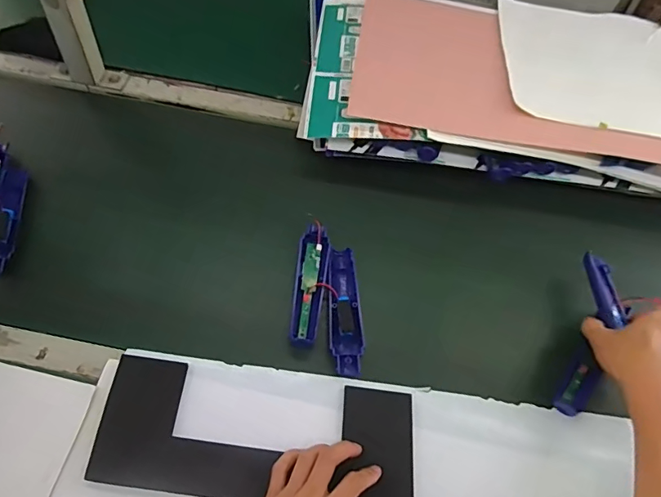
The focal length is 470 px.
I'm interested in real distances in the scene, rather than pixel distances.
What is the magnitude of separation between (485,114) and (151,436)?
1.949 feet

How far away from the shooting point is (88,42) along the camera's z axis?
0.70 meters

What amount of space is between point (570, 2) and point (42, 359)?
2098mm

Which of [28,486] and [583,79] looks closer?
[28,486]

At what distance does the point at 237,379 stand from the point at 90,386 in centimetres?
15.8

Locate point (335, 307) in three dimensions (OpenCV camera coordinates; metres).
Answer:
(0.004, 0.074, 0.575)

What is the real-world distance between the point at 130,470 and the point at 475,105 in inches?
25.00

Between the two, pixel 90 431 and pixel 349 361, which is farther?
pixel 349 361

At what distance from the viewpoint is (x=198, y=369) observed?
508mm

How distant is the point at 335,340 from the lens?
55.6cm

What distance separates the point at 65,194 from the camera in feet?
2.06

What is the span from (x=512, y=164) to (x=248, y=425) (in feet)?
1.62

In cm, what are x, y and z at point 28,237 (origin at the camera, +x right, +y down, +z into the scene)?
(-39.5, -1.4, 57.4)

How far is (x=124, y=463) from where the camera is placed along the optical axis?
447 millimetres

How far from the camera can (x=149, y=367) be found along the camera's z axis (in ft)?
1.63

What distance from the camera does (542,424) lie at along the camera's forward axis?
53.8 cm

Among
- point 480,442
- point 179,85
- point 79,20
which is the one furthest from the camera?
point 179,85

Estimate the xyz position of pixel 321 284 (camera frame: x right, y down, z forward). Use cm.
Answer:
(-1.3, 4.6, 58.6)

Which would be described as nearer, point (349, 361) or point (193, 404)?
point (193, 404)

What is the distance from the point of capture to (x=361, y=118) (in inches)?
26.33

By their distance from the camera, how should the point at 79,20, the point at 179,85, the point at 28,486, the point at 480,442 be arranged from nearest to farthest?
the point at 28,486
the point at 480,442
the point at 79,20
the point at 179,85

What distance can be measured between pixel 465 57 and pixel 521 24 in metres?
0.19

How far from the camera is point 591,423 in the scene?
537 mm
